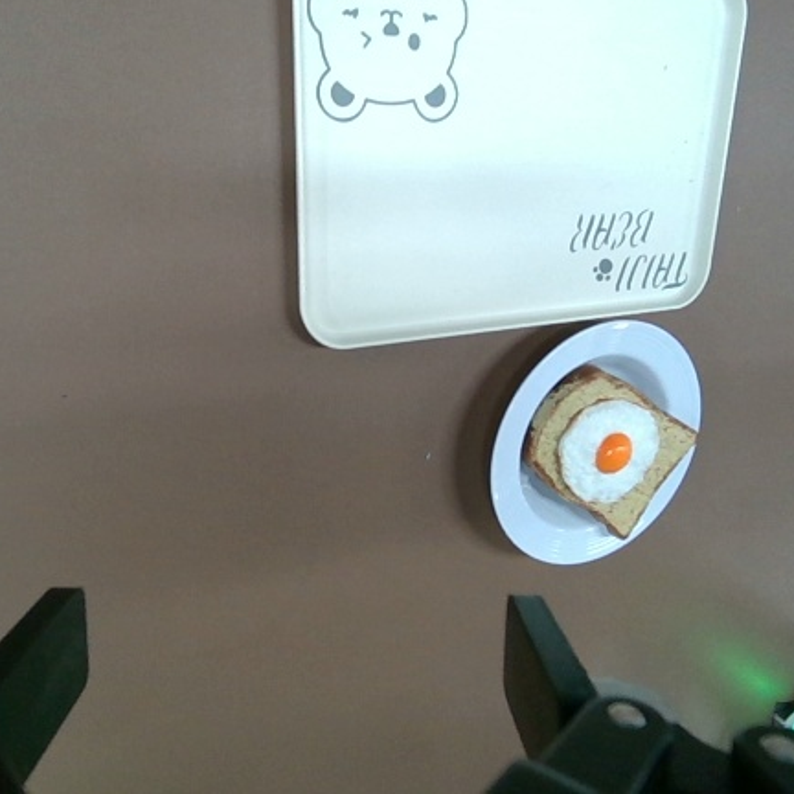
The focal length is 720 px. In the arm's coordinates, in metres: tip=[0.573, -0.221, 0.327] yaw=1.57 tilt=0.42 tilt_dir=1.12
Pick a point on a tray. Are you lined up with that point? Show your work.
Tray: at (513, 113)
Going straight down, the gripper lands at: (136, 335)
Error right in the picture ~ 0.277 m
Error up in the picture ~ 0.138 m
Picture right, in the arm's axes = (cos(yaw), sin(yaw)) = (cos(1.57), sin(1.57)) = (0.001, 1.000)
Picture up, in the arm's axes = (-sin(yaw), cos(yaw)) = (-1.000, 0.001)
Move = error right * picture right + error up * picture up = 0.277 * (0.001, 1.000) + 0.138 * (-1.000, 0.001) = (-0.138, 0.277) m
New position = tip + move = (0.573, -0.221) + (-0.138, 0.277) = (0.435, 0.056) m
Length of the move = sqrt((-0.138)**2 + 0.277**2) = 0.309 m
Lined up (within 0.02 m)? 0.309 >= 0.02, so no
